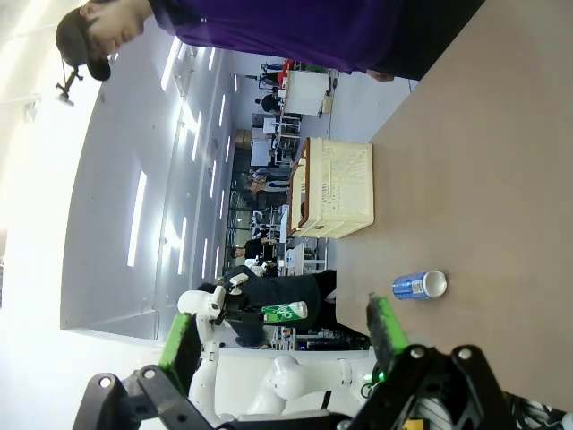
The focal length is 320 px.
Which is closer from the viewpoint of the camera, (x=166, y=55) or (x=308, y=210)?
(x=308, y=210)

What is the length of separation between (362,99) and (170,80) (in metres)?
2.342

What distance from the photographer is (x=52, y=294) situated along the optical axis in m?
1.722

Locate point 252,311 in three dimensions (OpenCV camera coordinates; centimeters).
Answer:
(-10.5, 27.8, 95.5)

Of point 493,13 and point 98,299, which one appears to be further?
point 98,299

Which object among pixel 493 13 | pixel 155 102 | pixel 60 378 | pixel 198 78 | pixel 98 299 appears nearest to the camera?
pixel 493 13

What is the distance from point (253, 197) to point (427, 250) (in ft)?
15.293

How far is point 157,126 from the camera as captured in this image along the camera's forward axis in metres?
3.377

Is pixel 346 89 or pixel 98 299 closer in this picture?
pixel 98 299

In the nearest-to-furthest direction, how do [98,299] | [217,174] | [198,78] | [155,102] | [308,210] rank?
[308,210]
[98,299]
[155,102]
[198,78]
[217,174]

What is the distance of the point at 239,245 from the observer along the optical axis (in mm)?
5077

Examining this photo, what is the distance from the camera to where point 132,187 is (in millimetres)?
2926

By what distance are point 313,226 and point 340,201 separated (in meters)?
0.121

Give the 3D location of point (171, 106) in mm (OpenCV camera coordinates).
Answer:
(-1466, -1464, 3736)

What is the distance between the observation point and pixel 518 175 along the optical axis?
1.188 ft

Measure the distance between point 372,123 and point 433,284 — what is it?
273.8 cm

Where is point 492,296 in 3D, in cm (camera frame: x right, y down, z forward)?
(31.0, 11.3, 40.2)

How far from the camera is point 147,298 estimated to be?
3403mm

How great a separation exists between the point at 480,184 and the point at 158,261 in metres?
3.872

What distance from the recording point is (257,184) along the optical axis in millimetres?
5061

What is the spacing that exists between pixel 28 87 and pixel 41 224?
123.1 cm

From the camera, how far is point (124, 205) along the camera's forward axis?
9.122 feet

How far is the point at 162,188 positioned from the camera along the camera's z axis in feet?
12.470
